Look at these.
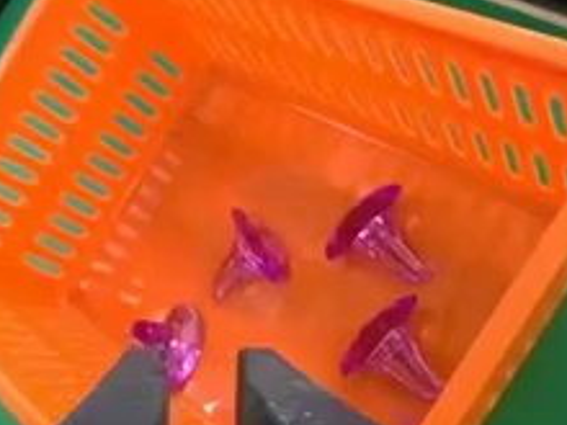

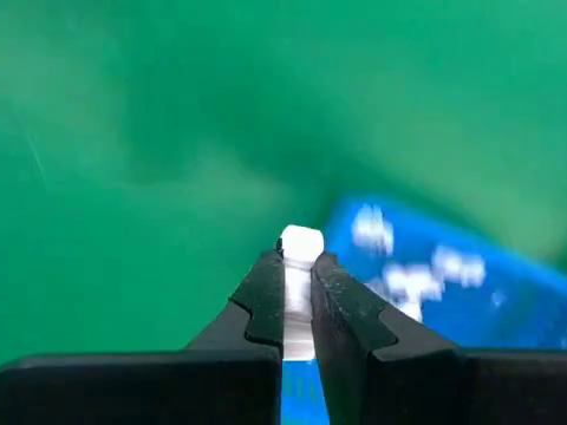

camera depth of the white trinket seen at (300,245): 4.1 inches
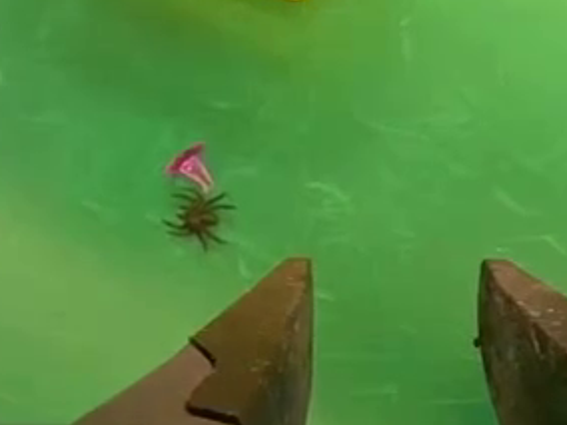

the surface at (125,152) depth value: 13.3 inches
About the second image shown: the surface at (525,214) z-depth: 8.9 inches
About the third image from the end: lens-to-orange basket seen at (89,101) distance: 9.3 inches
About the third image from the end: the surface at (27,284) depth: 9.5 inches
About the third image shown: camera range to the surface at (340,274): 12.1 inches
